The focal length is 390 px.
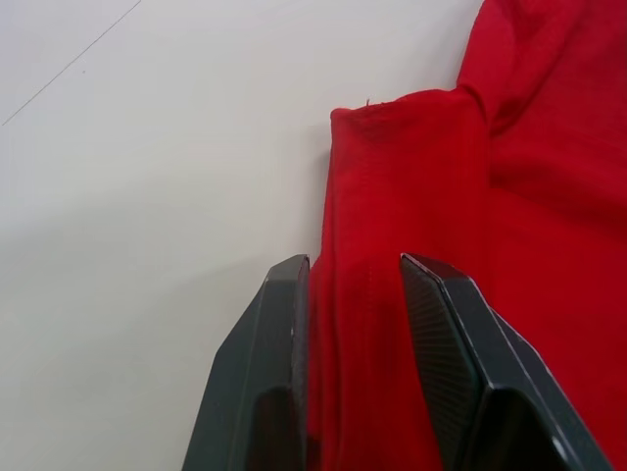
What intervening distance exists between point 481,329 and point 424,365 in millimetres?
18

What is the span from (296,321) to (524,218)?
104 mm

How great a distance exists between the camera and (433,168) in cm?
12.7

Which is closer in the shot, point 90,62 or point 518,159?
point 518,159

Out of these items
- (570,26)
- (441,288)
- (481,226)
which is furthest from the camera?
(570,26)

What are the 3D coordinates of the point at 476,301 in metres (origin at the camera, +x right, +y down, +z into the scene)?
(0.030, 0.012, 0.069)

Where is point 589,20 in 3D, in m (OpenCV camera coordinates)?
(0.130, -0.099, 0.175)

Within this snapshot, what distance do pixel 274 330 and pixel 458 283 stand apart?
3.6 centimetres

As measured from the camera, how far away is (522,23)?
170mm

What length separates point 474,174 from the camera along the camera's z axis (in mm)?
124

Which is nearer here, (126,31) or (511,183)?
(511,183)

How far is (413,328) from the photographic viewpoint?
8.4 centimetres

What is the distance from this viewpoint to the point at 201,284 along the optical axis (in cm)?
12.5

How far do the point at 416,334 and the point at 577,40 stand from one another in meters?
0.168

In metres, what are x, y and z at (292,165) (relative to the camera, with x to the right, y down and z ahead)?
(-0.007, -0.027, 0.152)

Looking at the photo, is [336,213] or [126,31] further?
[126,31]

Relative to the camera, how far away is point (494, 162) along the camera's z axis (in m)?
0.140

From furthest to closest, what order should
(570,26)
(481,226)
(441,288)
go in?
(570,26) > (481,226) > (441,288)

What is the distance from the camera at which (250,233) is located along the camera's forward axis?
135mm

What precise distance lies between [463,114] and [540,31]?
7.3 cm

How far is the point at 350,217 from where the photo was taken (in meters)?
0.119

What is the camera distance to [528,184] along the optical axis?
13.8cm

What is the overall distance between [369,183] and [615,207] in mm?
86
